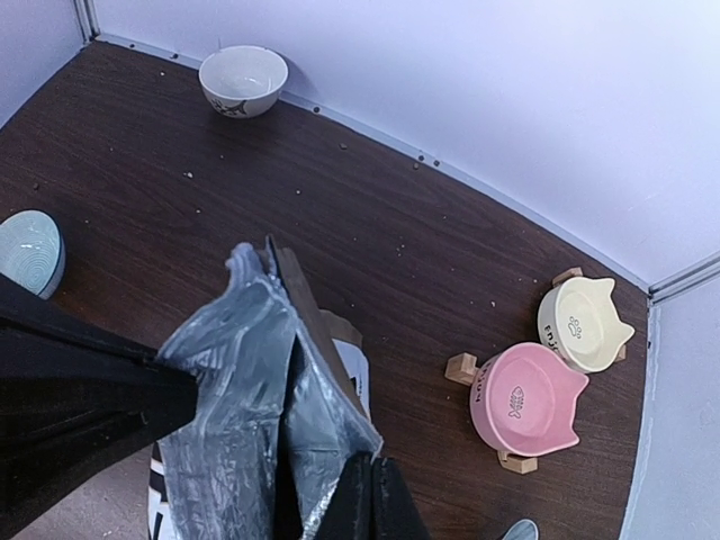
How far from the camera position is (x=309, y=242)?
436mm

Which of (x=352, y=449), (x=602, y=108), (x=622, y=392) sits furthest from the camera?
(x=622, y=392)

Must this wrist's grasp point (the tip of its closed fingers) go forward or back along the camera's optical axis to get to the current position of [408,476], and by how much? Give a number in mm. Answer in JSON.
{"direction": "forward", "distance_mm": 267}

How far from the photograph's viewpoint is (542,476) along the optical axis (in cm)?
39.2

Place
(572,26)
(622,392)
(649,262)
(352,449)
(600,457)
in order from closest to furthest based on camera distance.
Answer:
(352,449) < (572,26) < (600,457) < (622,392) < (649,262)

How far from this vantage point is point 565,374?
391 millimetres

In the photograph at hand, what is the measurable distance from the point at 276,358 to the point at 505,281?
43.7 cm

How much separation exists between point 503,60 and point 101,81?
1.920ft

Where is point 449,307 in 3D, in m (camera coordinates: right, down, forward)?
(0.100, 0.048, 0.449)

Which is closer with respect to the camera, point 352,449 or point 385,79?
point 352,449

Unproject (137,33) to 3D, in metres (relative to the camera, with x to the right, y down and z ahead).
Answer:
(-0.400, -0.411, 0.499)

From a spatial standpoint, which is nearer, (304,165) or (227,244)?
(227,244)

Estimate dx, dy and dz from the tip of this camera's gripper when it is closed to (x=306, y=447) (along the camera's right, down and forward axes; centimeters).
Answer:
(-1.9, -0.3, 0.9)

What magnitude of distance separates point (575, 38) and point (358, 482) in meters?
0.458

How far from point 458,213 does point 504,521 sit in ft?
1.323

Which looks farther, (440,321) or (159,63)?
(159,63)

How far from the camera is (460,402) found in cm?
40.6

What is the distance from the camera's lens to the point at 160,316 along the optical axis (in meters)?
0.358

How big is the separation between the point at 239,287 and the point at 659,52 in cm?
47.7

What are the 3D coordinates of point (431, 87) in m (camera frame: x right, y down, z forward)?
(0.086, -0.236, 0.458)

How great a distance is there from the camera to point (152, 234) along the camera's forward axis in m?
0.388

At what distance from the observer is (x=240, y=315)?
97 millimetres

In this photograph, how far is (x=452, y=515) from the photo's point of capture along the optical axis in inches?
13.78

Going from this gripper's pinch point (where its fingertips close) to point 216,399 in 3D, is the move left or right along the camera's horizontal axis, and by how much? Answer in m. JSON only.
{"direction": "left", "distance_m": 0.044}

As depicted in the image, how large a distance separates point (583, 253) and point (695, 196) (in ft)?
0.698

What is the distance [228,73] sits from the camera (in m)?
0.463

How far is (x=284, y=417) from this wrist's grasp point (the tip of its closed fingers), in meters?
0.032
